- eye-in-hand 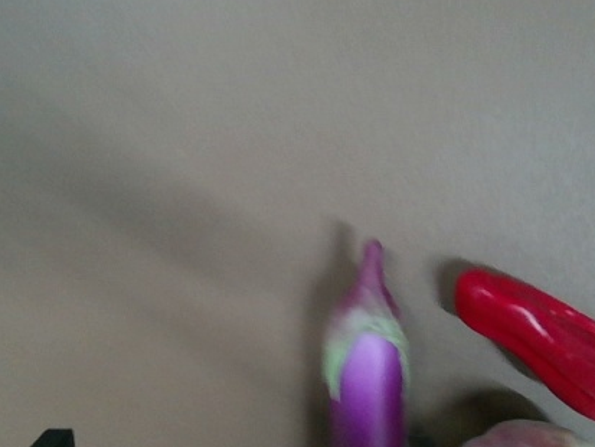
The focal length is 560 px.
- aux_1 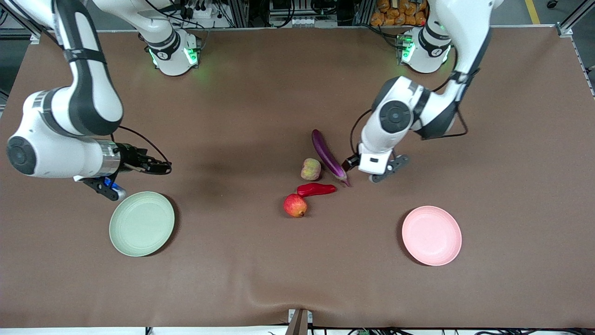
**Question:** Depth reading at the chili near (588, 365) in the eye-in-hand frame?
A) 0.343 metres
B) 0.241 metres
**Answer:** B) 0.241 metres

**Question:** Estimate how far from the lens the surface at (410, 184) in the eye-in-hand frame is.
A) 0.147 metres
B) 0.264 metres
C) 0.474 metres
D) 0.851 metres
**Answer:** B) 0.264 metres

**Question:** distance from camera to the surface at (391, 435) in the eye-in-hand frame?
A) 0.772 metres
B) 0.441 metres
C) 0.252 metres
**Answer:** C) 0.252 metres

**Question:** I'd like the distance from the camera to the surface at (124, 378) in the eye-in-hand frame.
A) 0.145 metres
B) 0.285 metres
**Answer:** B) 0.285 metres

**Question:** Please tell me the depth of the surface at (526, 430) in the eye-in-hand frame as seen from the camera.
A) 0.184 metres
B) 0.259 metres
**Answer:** B) 0.259 metres

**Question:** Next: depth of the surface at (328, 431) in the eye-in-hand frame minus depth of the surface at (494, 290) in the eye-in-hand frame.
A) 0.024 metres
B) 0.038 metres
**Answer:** B) 0.038 metres

